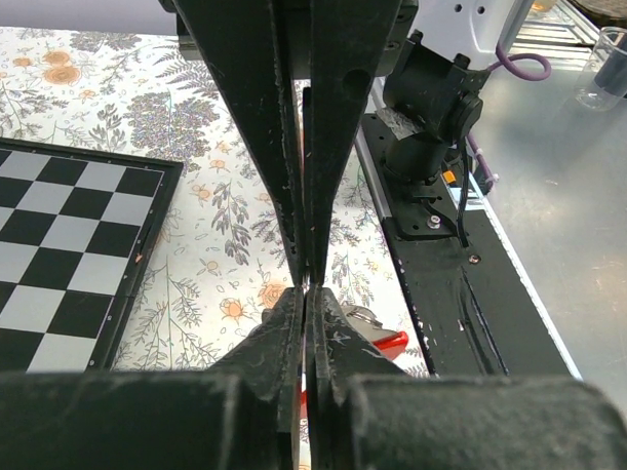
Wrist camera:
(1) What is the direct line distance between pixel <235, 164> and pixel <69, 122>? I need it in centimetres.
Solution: 19.0 cm
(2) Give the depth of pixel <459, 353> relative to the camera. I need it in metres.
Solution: 0.365 m
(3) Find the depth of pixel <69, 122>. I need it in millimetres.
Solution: 485 mm
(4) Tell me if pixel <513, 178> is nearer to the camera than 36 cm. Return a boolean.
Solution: False
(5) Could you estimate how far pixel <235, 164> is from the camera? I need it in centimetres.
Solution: 47.7 cm
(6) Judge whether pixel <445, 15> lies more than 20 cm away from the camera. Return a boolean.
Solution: True
